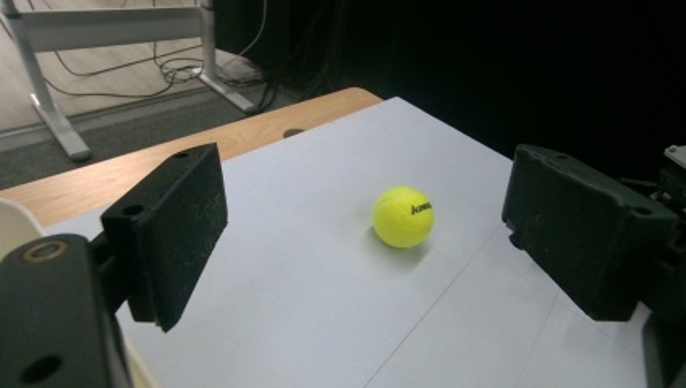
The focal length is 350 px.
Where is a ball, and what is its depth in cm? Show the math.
Location: (403, 215)
Edges: (371, 217), (434, 217)
Size in the image = 434 − 371 = 63 px
Real size ≈ 6.6 cm
Depth = focal length × real size / size in the image = 350 × 6.6 / 63 = 36.7 cm
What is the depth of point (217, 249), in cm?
34.3
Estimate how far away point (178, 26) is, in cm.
174.0
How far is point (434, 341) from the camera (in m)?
0.32
